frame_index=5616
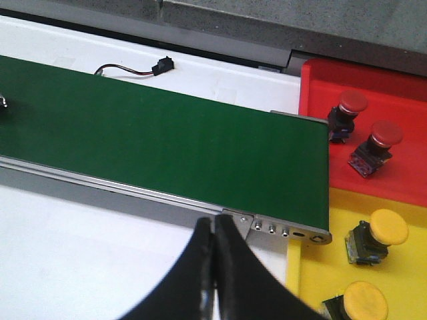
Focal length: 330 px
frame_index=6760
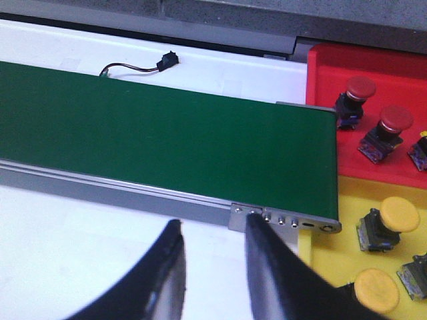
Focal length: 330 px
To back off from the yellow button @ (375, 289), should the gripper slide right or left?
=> left
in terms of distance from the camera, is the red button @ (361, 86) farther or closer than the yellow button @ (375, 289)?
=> farther
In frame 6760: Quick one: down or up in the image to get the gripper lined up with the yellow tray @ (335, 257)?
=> down
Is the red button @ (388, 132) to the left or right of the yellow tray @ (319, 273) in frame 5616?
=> right
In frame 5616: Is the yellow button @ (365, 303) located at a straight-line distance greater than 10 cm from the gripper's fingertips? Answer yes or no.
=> yes
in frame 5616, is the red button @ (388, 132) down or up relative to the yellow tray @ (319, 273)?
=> up
